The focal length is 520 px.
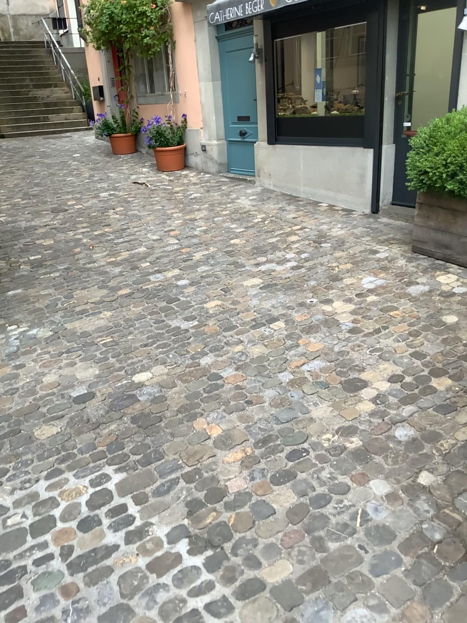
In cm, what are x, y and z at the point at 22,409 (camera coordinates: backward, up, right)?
(-263, -53, -107)

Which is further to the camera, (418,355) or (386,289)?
(386,289)

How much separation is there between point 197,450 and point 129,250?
2.86 m

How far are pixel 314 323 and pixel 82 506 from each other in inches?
72.0

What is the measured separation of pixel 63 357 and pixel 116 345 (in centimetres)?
32

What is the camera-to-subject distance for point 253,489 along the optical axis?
2.05 m

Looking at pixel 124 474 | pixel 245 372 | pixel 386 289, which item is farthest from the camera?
pixel 386 289

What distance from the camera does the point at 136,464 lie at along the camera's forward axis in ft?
7.25

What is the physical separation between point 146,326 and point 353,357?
53.0 inches

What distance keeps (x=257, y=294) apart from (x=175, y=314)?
63 cm

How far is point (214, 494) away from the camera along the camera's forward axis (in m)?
2.04

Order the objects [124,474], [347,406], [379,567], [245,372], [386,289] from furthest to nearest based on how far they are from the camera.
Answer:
[386,289], [245,372], [347,406], [124,474], [379,567]

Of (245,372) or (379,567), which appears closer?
(379,567)

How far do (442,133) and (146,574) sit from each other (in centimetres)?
351

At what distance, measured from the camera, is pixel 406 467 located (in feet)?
6.95

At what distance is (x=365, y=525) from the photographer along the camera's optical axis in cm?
187

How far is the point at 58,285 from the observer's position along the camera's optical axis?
13.6ft

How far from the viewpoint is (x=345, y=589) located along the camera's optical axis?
5.39 feet

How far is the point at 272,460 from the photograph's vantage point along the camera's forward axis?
2.20m

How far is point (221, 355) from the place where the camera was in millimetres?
3016

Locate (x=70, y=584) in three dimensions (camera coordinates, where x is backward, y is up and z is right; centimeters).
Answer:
(-170, -92, -53)

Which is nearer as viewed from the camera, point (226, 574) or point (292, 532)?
point (226, 574)

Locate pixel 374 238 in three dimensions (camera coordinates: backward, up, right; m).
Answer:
(-4.75, 0.61, 1.31)
